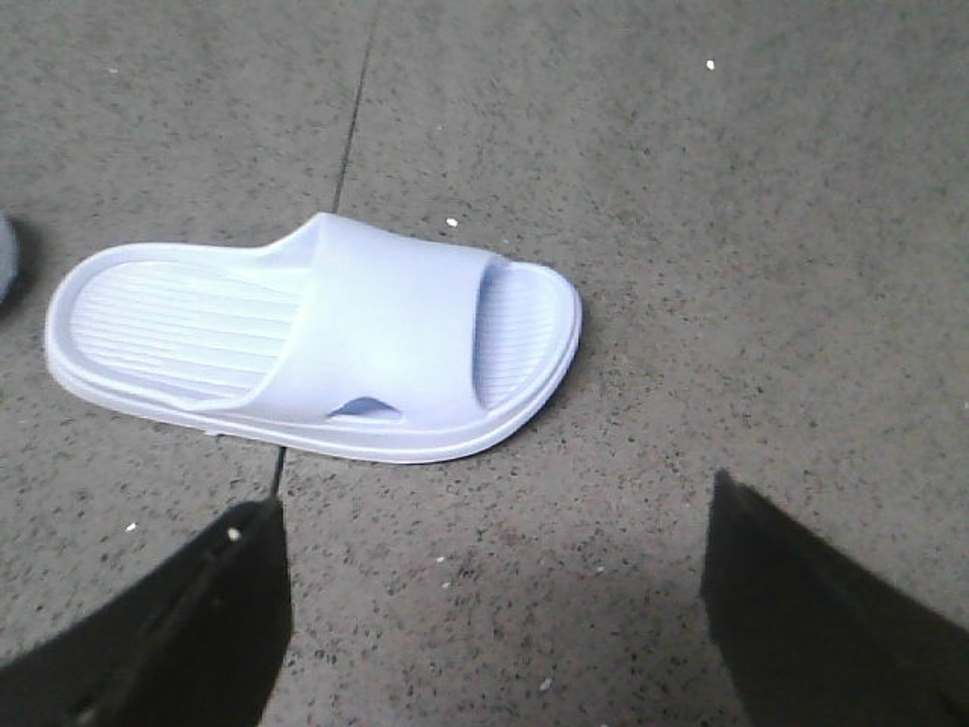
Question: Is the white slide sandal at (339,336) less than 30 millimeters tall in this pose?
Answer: no

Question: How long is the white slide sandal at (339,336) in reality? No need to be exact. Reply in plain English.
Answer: I'd put the white slide sandal at (339,336) at 232 millimeters.

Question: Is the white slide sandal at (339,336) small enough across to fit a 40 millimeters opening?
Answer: no

